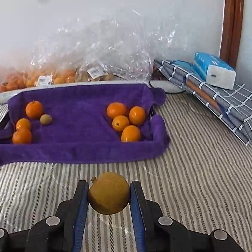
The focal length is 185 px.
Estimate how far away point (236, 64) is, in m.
0.523
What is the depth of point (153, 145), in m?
0.283
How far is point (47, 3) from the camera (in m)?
0.429
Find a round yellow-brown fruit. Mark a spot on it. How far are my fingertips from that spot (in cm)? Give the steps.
Where the fingertips would meet: pixel (110, 190), depth: about 12.9 cm
Round yellow-brown fruit: pixel (109, 193), depth: about 10.7 cm
Ahead = object depth - fingertip depth = 10.7 - 12.9 = -2.2 cm
Right of the fingertips: about -0.1 cm
Down from the fingertips: about -0.4 cm
Distance = sqrt(ahead^2 + right^2 + down^2) = sqrt((-2.2)^2 + (-0.1)^2 + (-0.4)^2) = 2.2 cm
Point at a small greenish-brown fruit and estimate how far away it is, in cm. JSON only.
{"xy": [46, 119], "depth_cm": 37.3}
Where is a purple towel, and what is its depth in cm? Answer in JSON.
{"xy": [75, 127], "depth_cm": 36.9}
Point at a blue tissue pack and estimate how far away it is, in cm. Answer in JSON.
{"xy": [214, 75], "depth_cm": 40.0}
